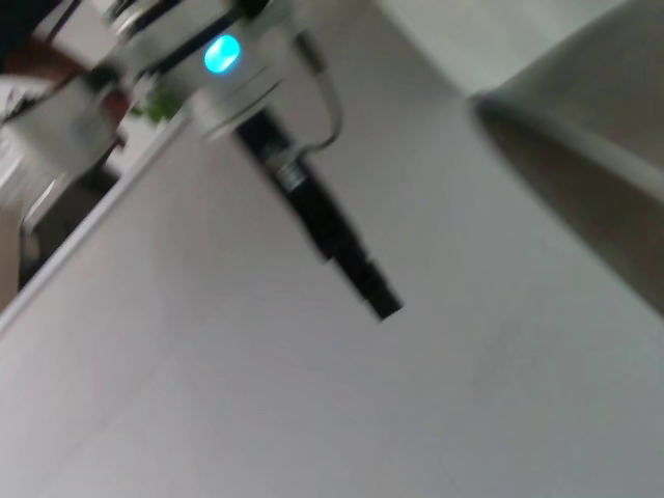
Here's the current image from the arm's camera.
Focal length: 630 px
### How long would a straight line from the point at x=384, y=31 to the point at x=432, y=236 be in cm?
30.1cm

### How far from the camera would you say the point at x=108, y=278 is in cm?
100.9cm

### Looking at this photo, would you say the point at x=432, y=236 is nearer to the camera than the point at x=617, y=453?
no

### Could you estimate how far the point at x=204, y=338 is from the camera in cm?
87.7cm

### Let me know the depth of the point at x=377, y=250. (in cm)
77.3cm

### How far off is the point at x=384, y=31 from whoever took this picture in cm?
85.0cm

